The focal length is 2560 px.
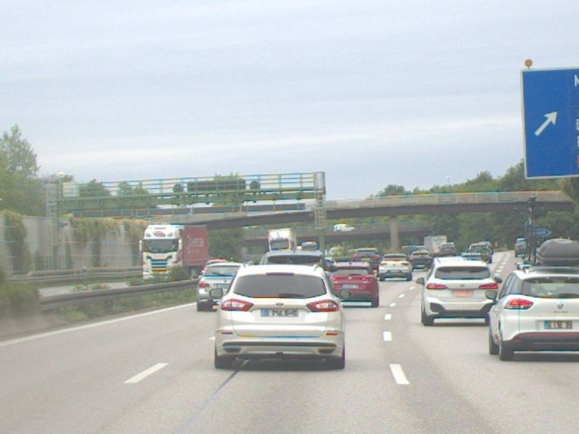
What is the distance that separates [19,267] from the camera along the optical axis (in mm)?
53131

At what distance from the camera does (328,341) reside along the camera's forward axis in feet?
111

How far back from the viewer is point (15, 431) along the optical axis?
22625 mm

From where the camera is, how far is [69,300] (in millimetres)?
57279

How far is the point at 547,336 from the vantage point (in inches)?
1467

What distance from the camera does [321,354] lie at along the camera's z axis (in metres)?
33.8

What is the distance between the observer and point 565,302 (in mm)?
37295
